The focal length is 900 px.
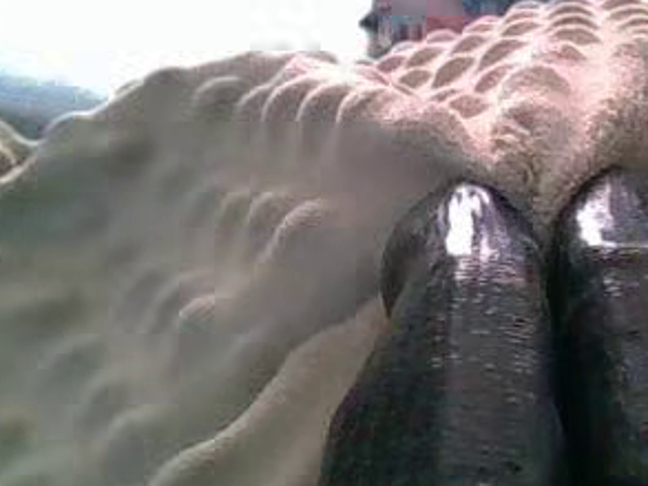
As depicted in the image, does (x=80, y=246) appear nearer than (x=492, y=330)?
No

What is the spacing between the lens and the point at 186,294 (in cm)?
12.9

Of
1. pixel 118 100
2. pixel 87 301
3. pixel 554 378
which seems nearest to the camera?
pixel 554 378

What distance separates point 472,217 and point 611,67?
52 millimetres

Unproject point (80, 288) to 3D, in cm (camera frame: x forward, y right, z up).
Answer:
(14.3, -3.5, -0.6)

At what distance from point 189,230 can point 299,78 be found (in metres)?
0.028

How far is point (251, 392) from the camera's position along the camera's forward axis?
110mm

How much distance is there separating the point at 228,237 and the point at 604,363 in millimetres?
75

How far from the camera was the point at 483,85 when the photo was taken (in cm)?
12.8

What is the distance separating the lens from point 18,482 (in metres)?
0.116

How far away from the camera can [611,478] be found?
0.058m

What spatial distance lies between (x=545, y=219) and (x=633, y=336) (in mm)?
23

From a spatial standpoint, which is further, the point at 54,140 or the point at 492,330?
the point at 54,140

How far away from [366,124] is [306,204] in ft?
0.046

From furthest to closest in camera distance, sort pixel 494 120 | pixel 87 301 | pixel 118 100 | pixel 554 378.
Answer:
pixel 118 100, pixel 87 301, pixel 494 120, pixel 554 378

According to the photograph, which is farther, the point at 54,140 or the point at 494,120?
the point at 54,140

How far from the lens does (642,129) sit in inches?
4.04

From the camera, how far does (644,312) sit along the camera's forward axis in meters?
0.065

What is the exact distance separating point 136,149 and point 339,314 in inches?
2.45

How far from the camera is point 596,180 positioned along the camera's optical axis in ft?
0.287

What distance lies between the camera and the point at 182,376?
11.8 cm

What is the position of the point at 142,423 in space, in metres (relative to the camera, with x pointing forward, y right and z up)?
(0.116, -0.021, -0.021)

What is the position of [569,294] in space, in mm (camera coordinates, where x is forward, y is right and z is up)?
(72, 20, -4)
